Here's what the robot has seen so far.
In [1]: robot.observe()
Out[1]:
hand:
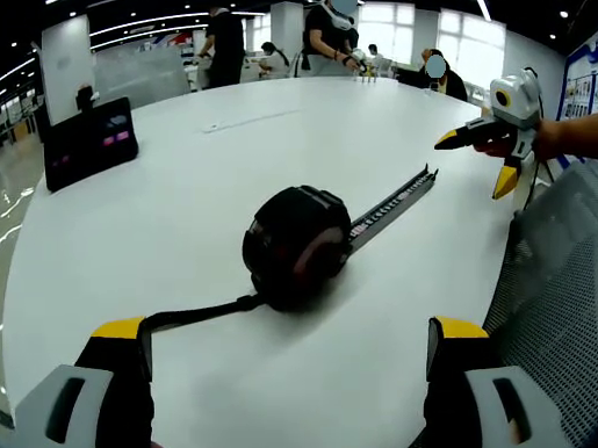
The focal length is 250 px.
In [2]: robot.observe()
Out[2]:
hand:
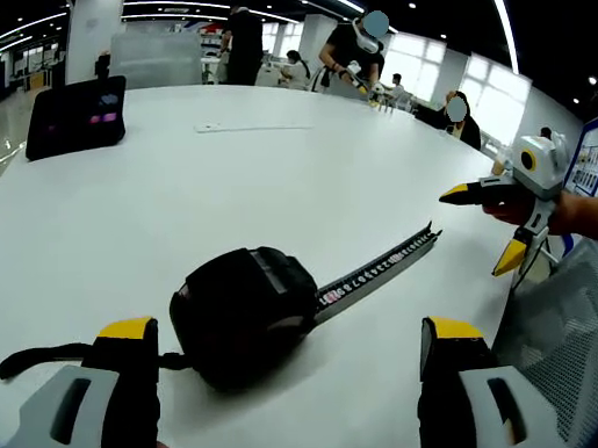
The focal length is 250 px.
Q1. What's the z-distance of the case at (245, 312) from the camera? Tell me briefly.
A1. Approximately 101 millimetres.

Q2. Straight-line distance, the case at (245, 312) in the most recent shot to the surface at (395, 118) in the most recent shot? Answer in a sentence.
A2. I get 1460 millimetres.

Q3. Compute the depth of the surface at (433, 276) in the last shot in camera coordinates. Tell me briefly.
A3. Estimated at 270 millimetres.

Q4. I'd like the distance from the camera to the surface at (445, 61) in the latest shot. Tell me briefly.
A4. Looks like 4059 millimetres.

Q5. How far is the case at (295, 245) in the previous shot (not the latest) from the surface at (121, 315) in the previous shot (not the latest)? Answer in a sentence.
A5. I get 184 millimetres.

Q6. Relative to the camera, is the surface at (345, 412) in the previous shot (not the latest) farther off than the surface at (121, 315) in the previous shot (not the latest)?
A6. no

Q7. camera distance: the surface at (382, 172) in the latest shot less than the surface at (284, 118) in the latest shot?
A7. yes

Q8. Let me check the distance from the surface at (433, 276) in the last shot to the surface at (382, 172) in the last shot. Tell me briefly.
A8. About 293 millimetres.

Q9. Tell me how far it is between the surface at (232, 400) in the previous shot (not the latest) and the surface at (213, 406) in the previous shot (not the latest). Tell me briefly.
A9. approx 16 millimetres

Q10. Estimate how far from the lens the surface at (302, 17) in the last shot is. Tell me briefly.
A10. Maybe 5011 millimetres.

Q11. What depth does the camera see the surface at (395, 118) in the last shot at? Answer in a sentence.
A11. The camera is 1269 millimetres from the surface at (395, 118) in the last shot.

